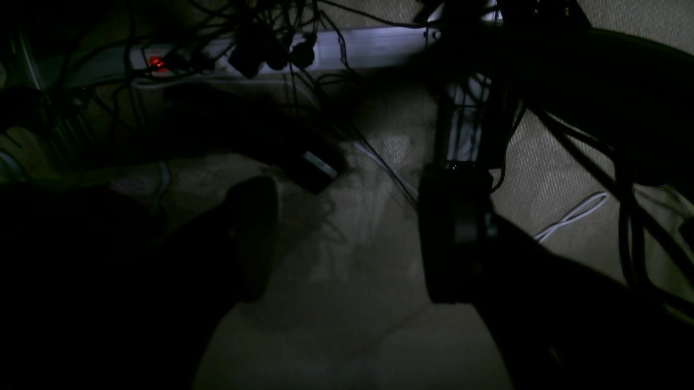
- State how much farther from the camera pixel 322,335 is than the power strip at pixel 156,62.
- 49.9cm.
- Need to know if pixel 405,28 is further from the camera than pixel 293,86.
- No.
- How much distance separates the camera from pixel 437,363?
- 105.5cm.
- Depth of pixel 330,344 from the viewer?
- 102.0cm.
- Depth comparison between pixel 148,54 and pixel 229,353: which is farther?
- Pixel 229,353.
